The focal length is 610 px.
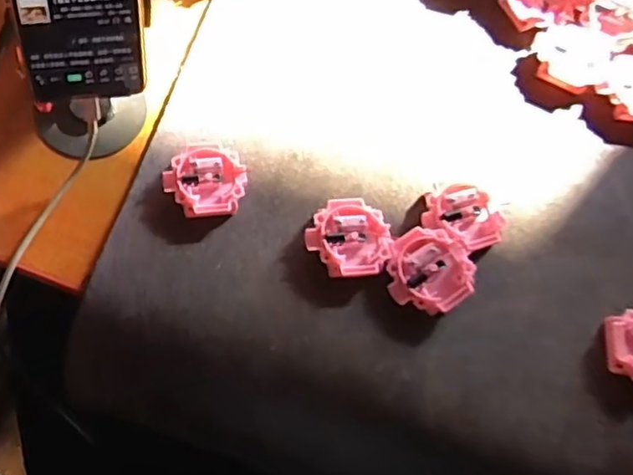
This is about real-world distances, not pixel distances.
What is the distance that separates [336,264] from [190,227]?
3.86 inches

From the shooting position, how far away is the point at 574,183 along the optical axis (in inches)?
19.33

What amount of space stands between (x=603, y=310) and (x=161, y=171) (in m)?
0.31

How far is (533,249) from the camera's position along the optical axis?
0.46 meters

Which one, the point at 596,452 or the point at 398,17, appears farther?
the point at 398,17

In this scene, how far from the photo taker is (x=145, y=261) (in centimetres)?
38.7

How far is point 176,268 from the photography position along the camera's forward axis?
1.278ft

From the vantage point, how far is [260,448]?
0.41m

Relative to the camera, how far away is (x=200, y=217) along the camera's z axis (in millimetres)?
399

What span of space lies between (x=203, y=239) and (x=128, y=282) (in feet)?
0.19

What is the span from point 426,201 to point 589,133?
14.7 cm

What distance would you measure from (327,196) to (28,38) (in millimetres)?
221

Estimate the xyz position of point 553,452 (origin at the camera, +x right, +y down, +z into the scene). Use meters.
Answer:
(0.135, 0.126, 0.409)

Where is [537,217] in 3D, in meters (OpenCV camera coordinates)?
(0.148, -0.015, 0.466)

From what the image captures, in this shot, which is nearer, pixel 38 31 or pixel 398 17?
pixel 38 31

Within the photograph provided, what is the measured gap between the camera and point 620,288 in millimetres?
465

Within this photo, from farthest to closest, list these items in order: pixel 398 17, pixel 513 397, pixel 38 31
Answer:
pixel 398 17 > pixel 513 397 > pixel 38 31

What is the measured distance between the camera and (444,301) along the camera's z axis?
1.351ft

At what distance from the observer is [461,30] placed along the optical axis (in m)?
0.52

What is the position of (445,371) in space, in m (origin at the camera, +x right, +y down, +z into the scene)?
(0.075, 0.082, 0.410)

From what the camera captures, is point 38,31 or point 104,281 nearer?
point 38,31

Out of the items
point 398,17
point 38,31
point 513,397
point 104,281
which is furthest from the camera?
point 398,17

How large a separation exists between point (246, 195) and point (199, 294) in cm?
7.7
